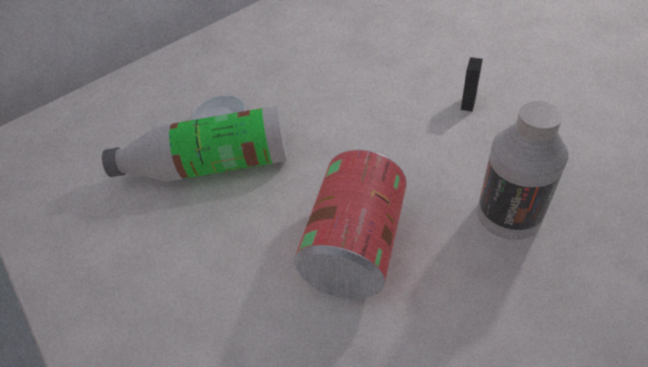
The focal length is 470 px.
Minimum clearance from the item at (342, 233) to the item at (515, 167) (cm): 6.6
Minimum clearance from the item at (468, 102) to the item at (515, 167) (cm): 11.5
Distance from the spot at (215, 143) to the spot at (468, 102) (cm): 27.9
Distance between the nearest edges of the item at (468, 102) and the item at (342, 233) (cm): 15.3
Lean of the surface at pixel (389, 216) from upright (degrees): 31
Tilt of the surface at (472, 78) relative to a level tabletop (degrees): 90
